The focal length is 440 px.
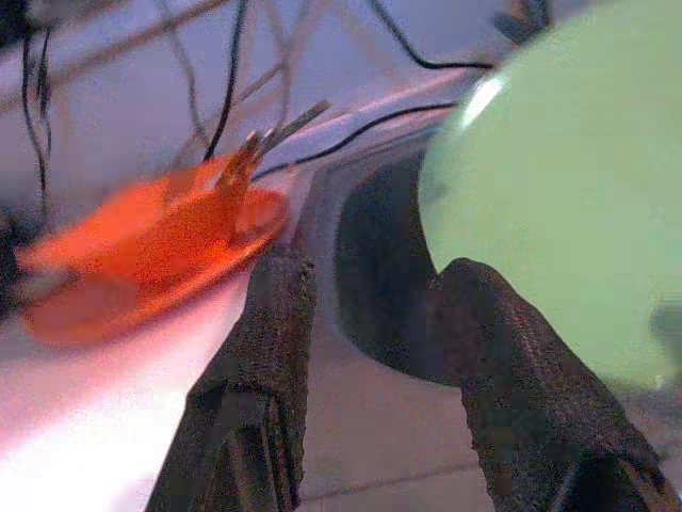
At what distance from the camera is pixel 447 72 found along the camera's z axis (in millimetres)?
461

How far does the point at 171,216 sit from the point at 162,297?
0.06 metres

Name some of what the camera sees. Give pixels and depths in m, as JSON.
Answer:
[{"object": "orange bowl", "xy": [140, 251], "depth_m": 0.283}, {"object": "utensil", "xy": [268, 140], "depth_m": 0.299}]

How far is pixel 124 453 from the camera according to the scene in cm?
18.8

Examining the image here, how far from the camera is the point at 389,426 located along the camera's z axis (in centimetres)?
14.4

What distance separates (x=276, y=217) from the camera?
1.163 ft

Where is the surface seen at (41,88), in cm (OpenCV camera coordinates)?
(-33.1, -19.2, 46.5)

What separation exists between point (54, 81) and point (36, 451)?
427 mm

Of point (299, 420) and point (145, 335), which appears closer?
point (299, 420)

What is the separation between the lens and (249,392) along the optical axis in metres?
0.06

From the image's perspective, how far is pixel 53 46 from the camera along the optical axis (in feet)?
1.48

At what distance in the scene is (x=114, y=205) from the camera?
39.5 cm

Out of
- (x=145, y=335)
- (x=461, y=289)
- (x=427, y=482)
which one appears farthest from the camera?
(x=145, y=335)

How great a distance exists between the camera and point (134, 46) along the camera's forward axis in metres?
0.45

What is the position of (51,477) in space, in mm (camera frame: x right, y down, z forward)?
(-132, 97, 194)

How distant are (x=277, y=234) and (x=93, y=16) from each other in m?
0.33

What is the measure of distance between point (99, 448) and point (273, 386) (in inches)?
7.22

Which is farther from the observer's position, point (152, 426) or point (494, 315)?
point (152, 426)
